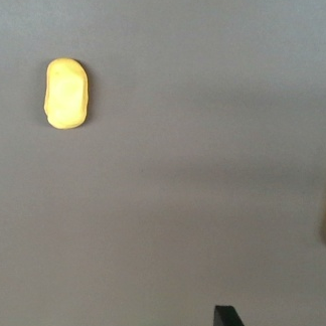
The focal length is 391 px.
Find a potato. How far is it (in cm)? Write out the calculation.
Pixel: (67, 94)
Opposite edges: (66, 57), (66, 129)
Span in pixels = 129 - 57 = 72 px
Actual span ≈ 9.2 cm
Distance from the camera = focal length × actual span / span in pixels = 391 × 9.2 / 72 = 50.0 cm
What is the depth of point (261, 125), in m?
0.55
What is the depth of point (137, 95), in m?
0.54
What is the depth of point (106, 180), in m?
0.58
